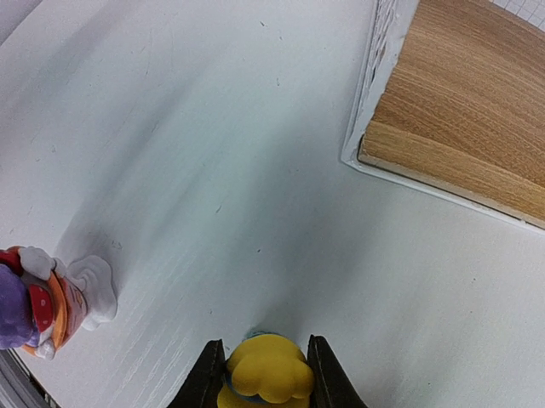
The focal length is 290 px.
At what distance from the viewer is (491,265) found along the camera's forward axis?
118 mm

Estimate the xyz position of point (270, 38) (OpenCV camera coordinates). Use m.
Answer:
(0.002, -0.105, 0.164)

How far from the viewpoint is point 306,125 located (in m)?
0.15

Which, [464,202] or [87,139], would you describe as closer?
[464,202]

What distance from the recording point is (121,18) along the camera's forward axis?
189 millimetres

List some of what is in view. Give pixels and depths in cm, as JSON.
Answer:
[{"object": "small yellow toy", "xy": [263, 375], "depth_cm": 7.2}, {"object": "table", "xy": [255, 128], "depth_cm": 14.7}]

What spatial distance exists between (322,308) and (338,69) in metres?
0.13

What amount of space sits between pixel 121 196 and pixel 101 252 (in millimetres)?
32

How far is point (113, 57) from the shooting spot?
175 mm

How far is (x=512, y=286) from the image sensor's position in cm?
11.3

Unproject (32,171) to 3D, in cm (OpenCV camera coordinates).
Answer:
(-16.2, -2.3, 15.7)

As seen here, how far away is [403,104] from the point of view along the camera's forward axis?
131mm

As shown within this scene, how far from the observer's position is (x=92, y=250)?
138 mm

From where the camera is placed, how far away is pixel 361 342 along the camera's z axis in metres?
0.12

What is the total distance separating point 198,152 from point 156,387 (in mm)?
122

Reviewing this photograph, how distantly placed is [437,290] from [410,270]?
18 millimetres

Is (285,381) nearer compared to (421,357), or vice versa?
(285,381)

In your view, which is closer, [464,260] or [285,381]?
[285,381]
